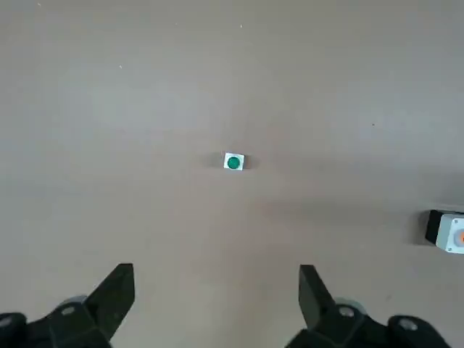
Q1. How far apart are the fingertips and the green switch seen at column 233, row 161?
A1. 38.9cm

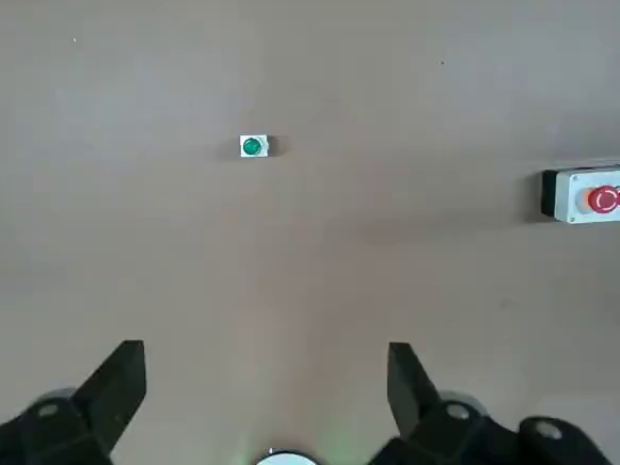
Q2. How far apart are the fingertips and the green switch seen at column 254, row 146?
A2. 44.0cm

